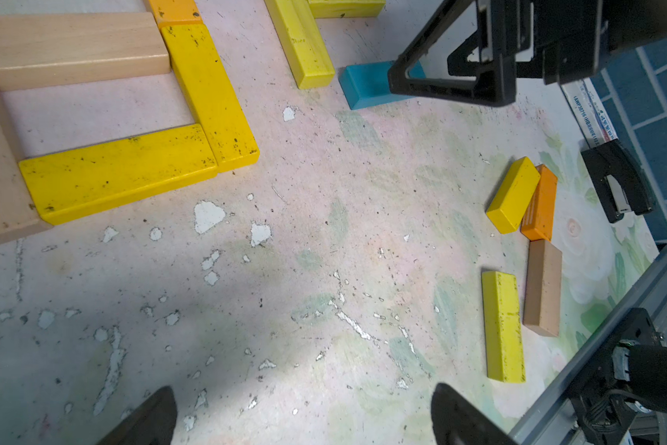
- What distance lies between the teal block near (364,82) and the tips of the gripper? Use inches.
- Around 8.4 in
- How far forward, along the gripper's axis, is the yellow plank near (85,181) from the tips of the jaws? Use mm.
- Around 70 mm
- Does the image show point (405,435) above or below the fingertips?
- Below
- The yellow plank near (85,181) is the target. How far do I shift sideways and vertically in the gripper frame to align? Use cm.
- 11.2 cm left, 5.3 cm up
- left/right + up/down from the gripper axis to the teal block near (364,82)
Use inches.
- 2.0 in right, 3.9 in up
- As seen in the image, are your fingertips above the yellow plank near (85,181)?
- No
